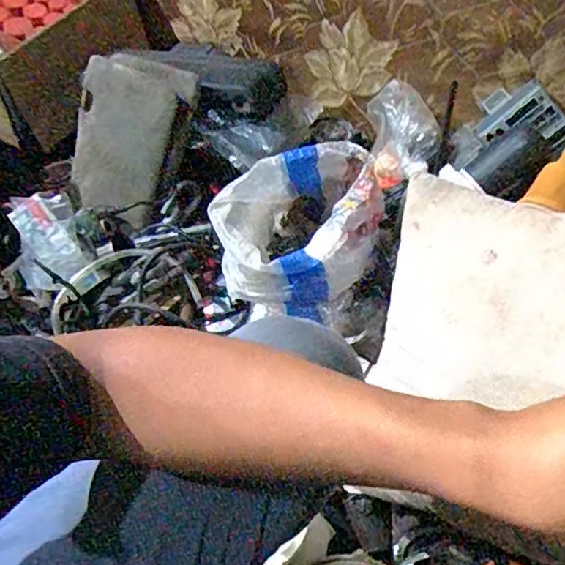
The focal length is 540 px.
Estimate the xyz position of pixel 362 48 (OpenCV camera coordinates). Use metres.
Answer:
(0.130, -0.380, 0.883)

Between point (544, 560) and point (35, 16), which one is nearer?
point (544, 560)

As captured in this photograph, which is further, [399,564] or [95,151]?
[95,151]

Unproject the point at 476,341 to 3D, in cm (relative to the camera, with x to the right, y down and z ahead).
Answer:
(20.0, 6.1, 55.8)

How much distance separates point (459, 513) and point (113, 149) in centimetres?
68.4

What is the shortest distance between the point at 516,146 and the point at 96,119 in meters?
0.607

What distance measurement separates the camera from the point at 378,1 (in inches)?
32.12

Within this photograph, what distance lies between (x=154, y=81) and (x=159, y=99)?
0.081 feet

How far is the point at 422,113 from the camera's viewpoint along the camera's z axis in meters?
0.846

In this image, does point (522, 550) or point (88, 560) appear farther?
point (522, 550)

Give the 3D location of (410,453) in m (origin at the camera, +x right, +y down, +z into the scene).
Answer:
(0.061, 0.081, 0.257)

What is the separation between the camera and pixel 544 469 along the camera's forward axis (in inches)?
9.01

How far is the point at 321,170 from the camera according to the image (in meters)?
0.788

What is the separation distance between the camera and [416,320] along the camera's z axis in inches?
24.01

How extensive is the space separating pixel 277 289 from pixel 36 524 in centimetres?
41.9

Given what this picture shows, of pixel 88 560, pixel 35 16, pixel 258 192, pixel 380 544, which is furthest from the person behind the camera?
pixel 35 16

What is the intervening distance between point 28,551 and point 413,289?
17.60 inches

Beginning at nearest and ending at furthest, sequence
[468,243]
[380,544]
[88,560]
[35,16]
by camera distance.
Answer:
[88,560] → [468,243] → [380,544] → [35,16]

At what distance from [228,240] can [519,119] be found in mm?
452

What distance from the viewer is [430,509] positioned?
64.4 cm

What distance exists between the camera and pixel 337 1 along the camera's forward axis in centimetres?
86.0

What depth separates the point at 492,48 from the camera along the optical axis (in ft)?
2.602

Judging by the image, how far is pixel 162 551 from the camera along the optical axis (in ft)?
1.262
